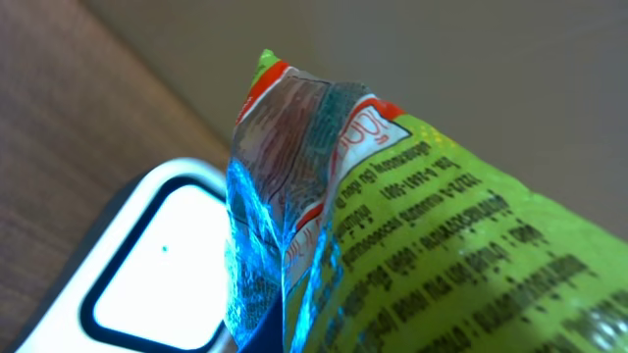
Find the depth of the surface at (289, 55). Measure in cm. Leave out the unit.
20.7
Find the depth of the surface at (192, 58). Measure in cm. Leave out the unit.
23.5
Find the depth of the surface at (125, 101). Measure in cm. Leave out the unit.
23.2
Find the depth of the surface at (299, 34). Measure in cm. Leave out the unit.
19.3
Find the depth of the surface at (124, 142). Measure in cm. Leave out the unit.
22.5
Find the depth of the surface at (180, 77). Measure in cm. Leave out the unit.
25.3
